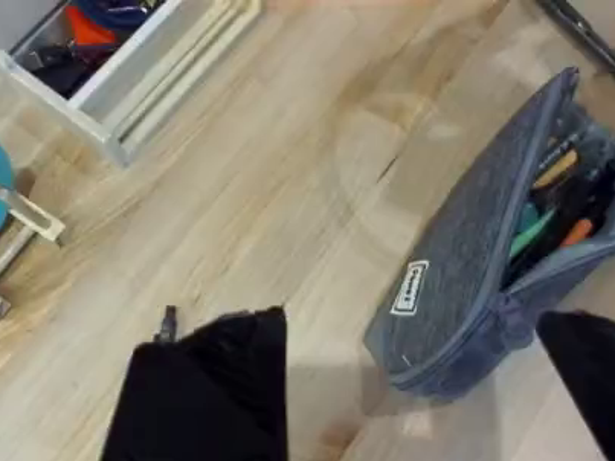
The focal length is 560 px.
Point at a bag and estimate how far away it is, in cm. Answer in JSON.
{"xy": [455, 318], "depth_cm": 30.7}
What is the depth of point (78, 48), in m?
0.413
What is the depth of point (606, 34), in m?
0.450
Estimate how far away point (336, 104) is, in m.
0.439
